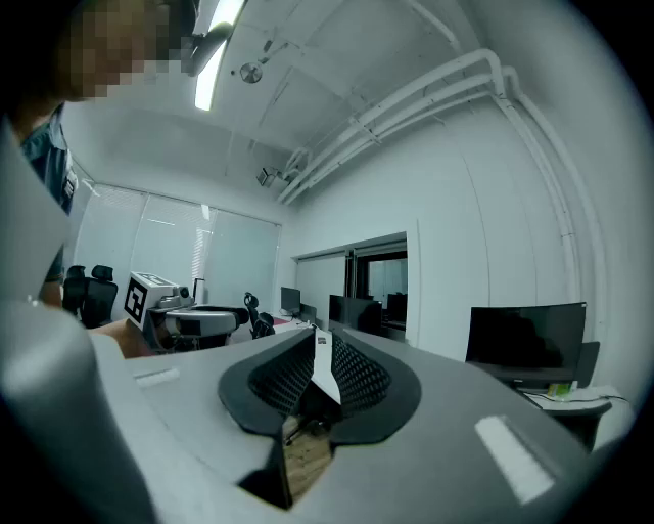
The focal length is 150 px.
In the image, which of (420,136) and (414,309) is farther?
(420,136)

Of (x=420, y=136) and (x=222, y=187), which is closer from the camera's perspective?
(x=420, y=136)

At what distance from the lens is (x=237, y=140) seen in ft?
7.44

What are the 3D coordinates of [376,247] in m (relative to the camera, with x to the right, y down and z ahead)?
(0.536, -0.096, 1.603)

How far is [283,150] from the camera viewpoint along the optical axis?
264.4cm

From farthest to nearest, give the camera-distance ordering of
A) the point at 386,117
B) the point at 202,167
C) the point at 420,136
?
the point at 202,167 → the point at 386,117 → the point at 420,136

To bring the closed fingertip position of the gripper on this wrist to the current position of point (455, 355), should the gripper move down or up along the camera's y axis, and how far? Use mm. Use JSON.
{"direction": "down", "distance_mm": 588}

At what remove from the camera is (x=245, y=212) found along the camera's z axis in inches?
94.78

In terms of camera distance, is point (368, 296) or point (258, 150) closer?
point (368, 296)

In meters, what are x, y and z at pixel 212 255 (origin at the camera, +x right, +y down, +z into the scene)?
(-1.763, -0.011, 2.054)

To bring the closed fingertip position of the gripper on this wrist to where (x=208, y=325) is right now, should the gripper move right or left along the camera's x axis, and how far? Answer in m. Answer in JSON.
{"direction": "left", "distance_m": 0.144}

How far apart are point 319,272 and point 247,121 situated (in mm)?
2749

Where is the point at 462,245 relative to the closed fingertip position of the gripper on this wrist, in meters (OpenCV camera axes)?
(0.910, -0.126, 0.721)

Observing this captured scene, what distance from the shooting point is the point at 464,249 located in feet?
2.67

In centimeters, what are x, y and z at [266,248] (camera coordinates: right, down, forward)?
(-106.3, -14.0, 260.4)

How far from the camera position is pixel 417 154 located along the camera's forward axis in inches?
45.36

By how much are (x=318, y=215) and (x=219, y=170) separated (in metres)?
1.93

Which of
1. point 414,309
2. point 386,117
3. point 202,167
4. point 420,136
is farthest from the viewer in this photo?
point 202,167

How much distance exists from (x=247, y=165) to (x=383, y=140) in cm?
235.3

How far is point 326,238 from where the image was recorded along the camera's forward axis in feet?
6.68

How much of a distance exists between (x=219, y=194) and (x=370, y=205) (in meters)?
2.36

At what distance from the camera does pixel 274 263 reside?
2.66m

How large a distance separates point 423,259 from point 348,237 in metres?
0.85

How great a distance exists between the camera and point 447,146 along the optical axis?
927mm

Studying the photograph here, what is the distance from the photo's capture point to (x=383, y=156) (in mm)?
1468

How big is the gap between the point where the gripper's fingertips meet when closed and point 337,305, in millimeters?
1346

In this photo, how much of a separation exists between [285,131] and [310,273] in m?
2.44
